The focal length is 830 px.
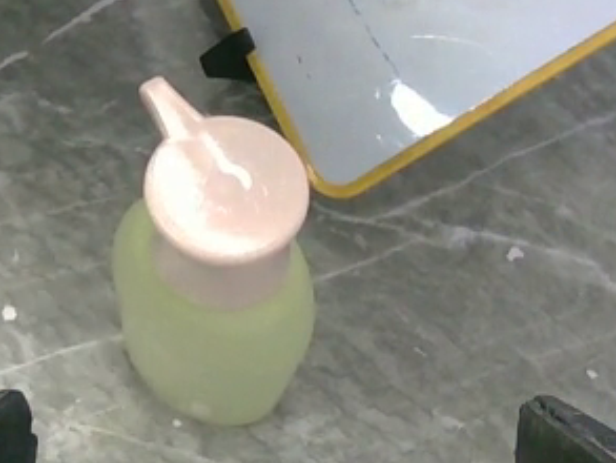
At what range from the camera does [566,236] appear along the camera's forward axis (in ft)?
1.53

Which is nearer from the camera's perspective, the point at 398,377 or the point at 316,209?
the point at 398,377

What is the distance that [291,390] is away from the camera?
40.6cm

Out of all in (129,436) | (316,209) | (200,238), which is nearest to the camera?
(200,238)

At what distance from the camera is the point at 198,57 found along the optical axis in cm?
47.7

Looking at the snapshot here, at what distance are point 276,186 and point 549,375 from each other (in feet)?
0.81

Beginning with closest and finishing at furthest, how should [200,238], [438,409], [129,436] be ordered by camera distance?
[200,238], [129,436], [438,409]

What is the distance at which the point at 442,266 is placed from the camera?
44.7 centimetres

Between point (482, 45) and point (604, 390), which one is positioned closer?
point (482, 45)

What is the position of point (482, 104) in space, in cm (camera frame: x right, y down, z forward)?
(8.3, -6.0, 40.1)

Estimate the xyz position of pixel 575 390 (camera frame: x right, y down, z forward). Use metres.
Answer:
(0.141, 0.084, 0.430)

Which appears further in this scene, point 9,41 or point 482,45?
point 9,41

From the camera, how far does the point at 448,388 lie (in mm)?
419

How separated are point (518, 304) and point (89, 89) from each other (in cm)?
26.0

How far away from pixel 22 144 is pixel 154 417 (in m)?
0.16

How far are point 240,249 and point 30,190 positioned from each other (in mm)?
231

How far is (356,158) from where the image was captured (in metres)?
0.42

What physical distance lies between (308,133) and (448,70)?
0.08 metres

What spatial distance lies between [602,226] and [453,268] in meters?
0.10

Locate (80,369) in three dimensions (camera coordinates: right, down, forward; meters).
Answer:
(-0.110, 0.066, 0.394)

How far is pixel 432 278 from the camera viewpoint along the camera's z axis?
0.44 m

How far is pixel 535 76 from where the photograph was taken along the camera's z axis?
394mm

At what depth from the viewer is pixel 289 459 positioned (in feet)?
1.28
